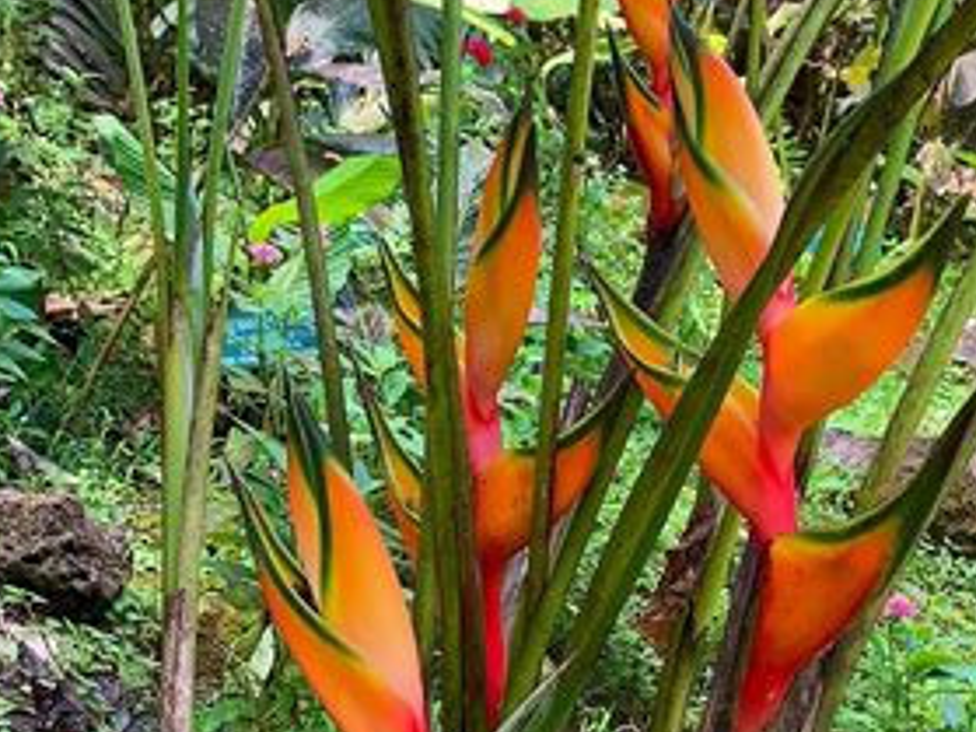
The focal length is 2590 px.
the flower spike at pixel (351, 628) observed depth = 103.1 cm
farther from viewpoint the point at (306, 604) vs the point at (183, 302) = the point at (183, 302)
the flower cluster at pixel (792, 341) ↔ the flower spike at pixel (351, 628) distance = 20.9 cm
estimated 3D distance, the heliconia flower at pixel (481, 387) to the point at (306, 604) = 14.9 cm
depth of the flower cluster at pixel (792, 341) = 103.1 cm
